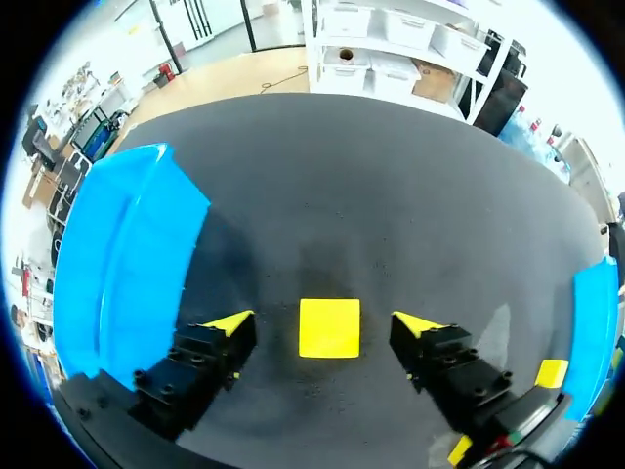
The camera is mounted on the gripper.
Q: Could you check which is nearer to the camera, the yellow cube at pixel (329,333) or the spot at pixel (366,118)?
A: yellow cube at pixel (329,333)
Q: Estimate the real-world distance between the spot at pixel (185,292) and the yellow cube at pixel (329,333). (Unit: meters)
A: 0.113
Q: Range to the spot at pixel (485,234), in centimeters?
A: 13.6
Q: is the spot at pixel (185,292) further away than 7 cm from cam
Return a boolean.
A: True
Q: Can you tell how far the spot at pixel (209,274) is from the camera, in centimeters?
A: 13.3
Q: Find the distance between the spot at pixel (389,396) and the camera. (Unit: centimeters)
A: 10.1
